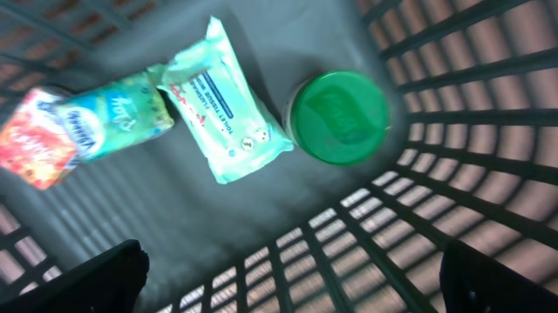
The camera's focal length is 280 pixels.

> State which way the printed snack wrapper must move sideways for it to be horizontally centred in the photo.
right
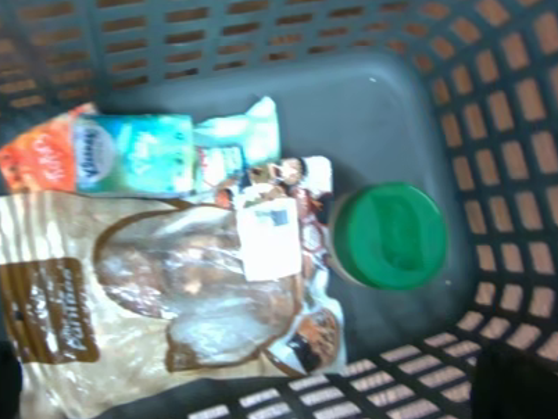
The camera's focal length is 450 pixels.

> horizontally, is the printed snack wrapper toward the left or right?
left
